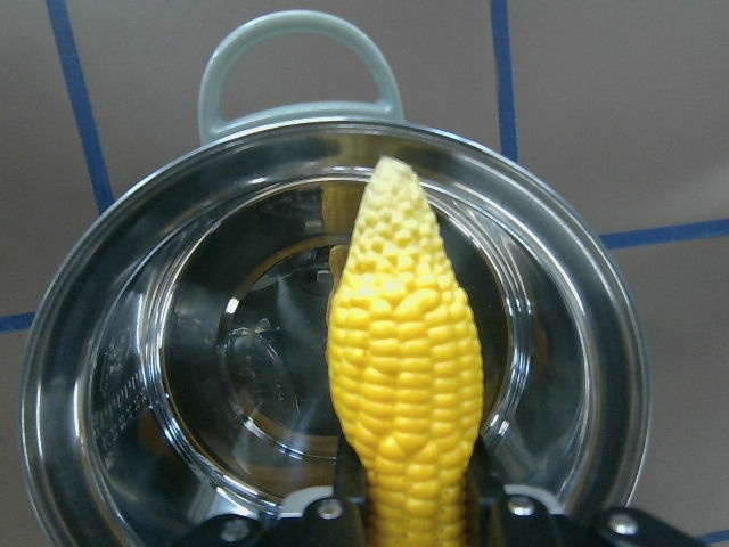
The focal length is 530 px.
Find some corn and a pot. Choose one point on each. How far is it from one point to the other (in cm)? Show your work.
Corn: at (403, 348), depth ≈ 12.6 cm
Pot: at (175, 407), depth ≈ 27.0 cm
Difference in the image plane ≈ 11.9 cm
Depth difference = 27.0 − 12.6 = 14.4 cm
Distance = √(difference in the image plane² + depth difference²) = √(11.9² + 14.4²) = 18.7 cm
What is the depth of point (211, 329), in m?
0.28
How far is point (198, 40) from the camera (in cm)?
28.7
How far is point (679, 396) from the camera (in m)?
0.36
